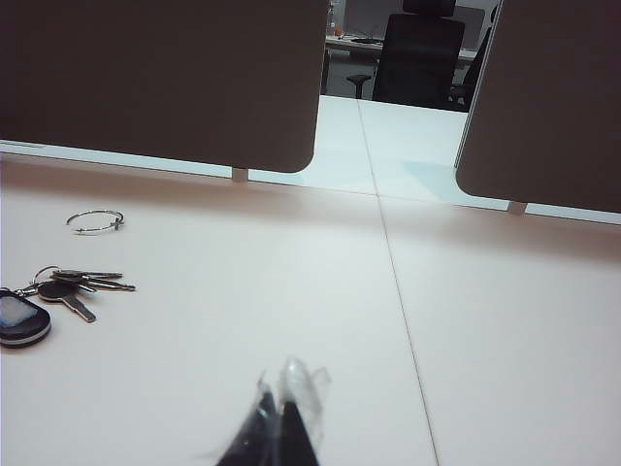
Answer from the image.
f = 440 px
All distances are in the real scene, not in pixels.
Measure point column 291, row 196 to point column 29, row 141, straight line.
They're about 34.2 centimeters apart.

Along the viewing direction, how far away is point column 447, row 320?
About 38.9 centimeters.

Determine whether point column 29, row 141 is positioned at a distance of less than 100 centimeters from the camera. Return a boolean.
true

